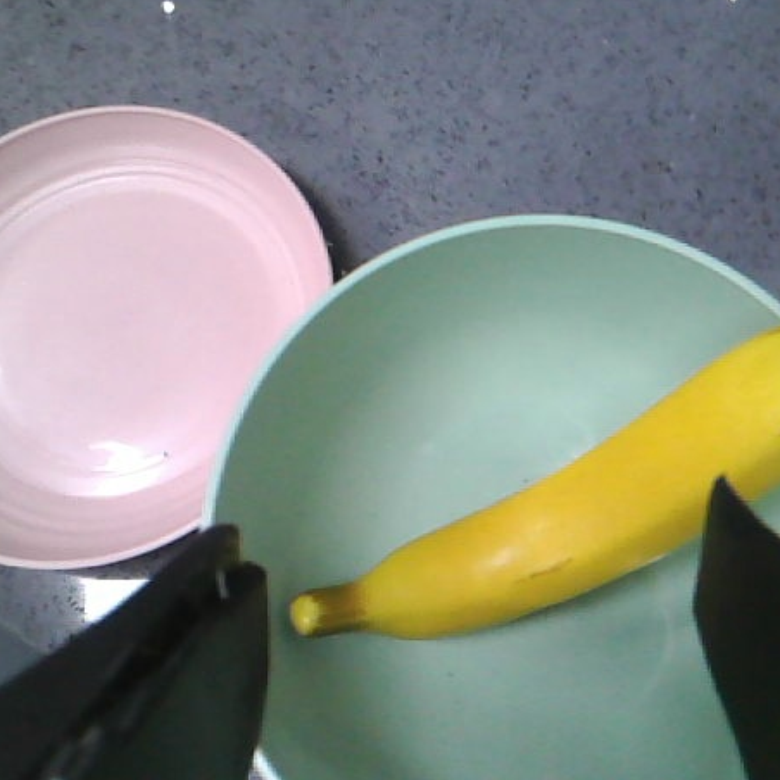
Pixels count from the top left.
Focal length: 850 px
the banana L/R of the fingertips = right
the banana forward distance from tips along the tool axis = 5.2 in
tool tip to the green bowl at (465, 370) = 8.0 in
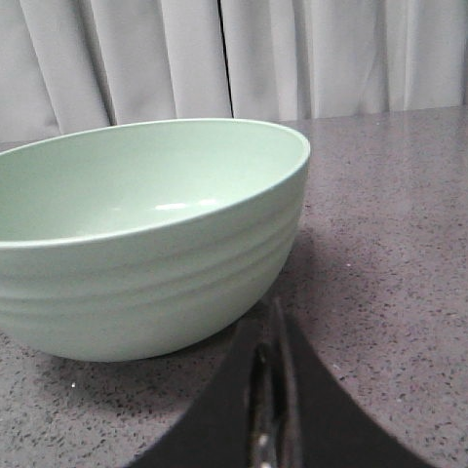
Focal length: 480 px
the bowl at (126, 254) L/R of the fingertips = left
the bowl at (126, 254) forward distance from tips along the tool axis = 2.4 in
